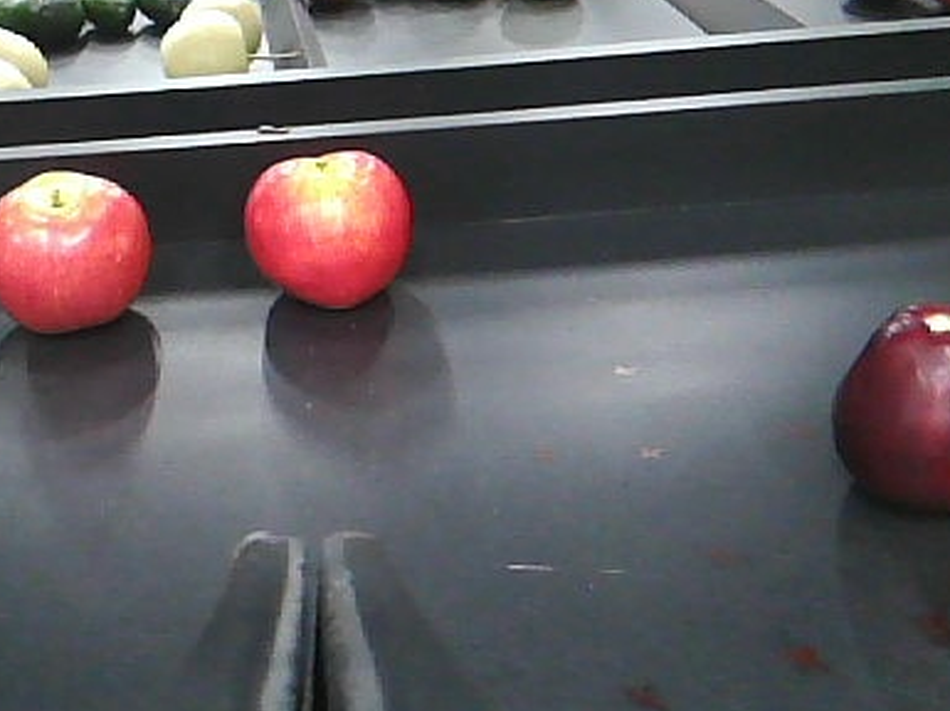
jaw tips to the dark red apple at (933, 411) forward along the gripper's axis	343 millimetres
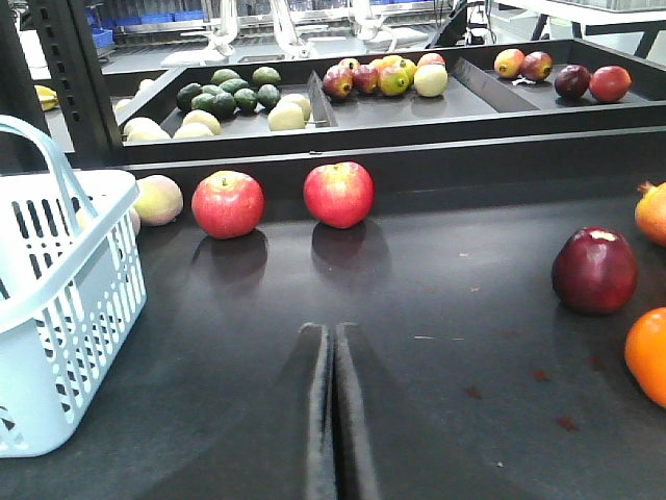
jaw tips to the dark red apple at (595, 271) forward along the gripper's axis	342 millimetres
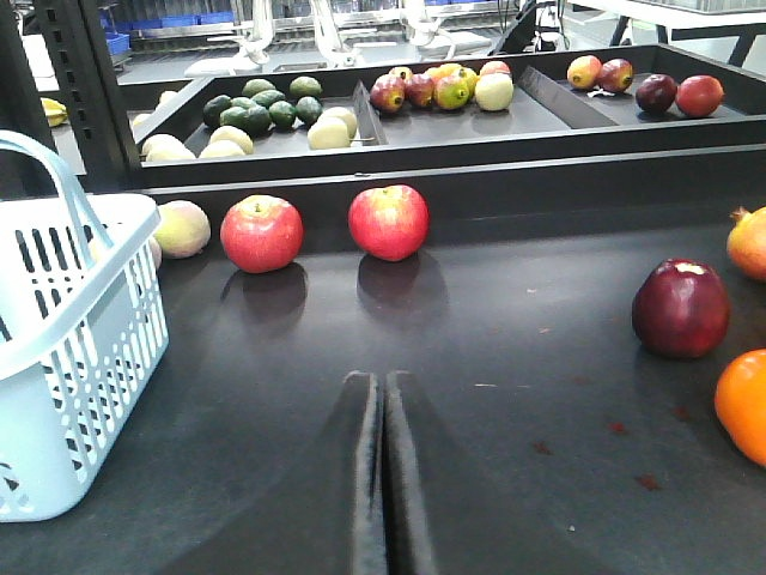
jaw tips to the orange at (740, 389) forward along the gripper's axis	256 millimetres
